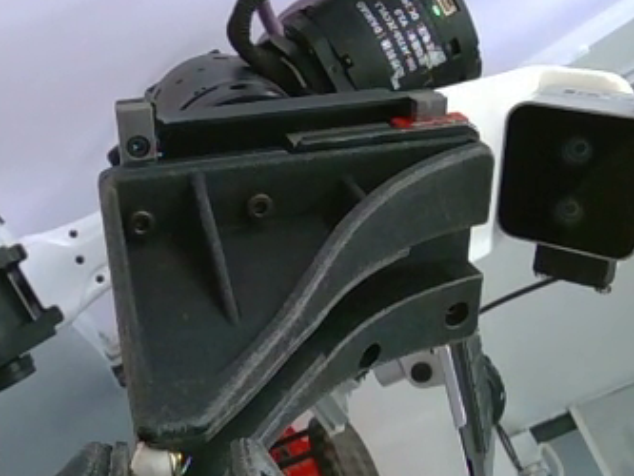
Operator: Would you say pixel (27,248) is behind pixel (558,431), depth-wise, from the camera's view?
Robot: Nope
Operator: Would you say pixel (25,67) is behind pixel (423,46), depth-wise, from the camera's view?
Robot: Yep
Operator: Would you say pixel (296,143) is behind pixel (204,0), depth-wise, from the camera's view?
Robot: Nope
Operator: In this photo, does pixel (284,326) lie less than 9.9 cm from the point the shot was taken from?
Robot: Nope
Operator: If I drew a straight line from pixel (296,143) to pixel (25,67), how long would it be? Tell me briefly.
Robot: Around 62.9 cm.
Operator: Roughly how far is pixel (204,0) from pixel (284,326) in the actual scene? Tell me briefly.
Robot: Looks like 66.0 cm.
